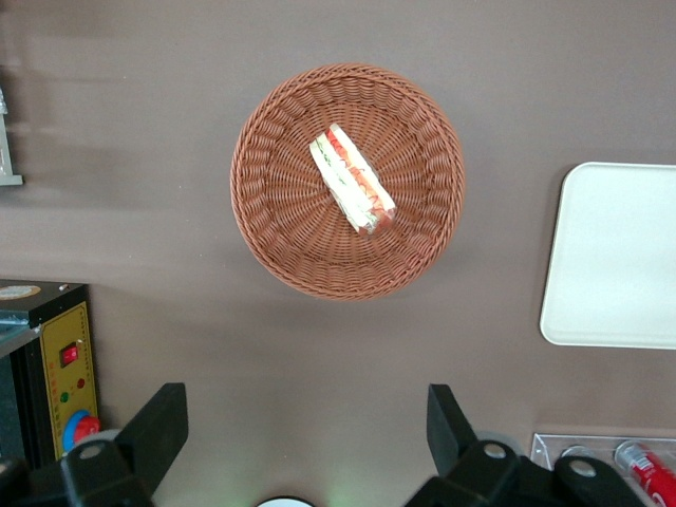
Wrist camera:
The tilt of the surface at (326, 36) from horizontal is 0°.
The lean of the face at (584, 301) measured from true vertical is 90°.
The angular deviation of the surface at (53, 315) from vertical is 1°.
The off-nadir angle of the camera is 13°.
